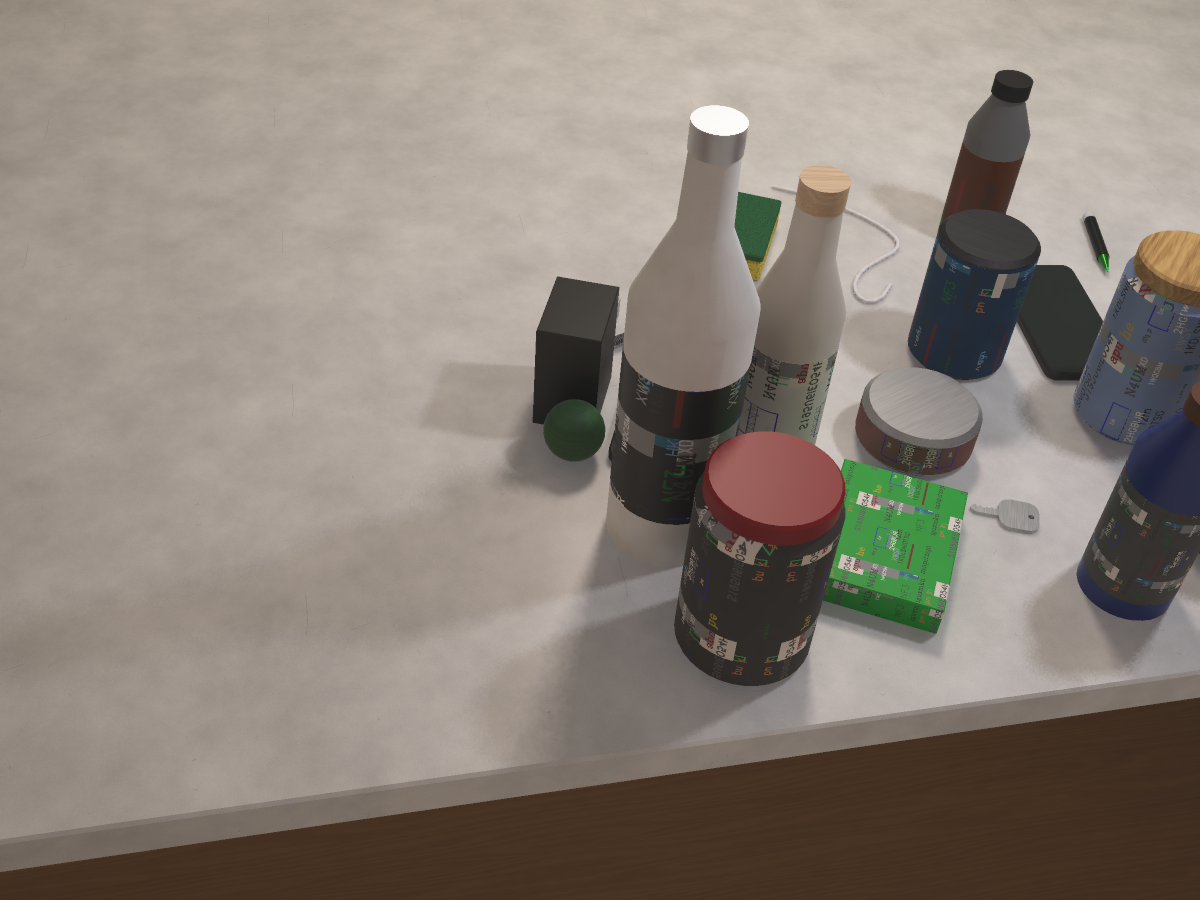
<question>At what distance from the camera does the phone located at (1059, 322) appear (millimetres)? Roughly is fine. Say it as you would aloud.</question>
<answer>One thousand seventy-one millimetres.</answer>
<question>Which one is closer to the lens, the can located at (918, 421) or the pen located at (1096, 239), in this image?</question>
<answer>The can.</answer>
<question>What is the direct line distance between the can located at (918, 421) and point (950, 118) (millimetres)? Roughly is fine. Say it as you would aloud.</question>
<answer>Five hundred seven millimetres.</answer>
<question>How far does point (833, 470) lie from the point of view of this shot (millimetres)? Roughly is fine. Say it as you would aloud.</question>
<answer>Seven hundred thirty-nine millimetres.</answer>
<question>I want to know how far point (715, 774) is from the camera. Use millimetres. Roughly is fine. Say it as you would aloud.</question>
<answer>One thousand five hundred forty-five millimetres.</answer>
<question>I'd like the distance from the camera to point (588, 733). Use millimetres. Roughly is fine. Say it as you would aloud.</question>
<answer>Seven hundred sixty-nine millimetres.</answer>
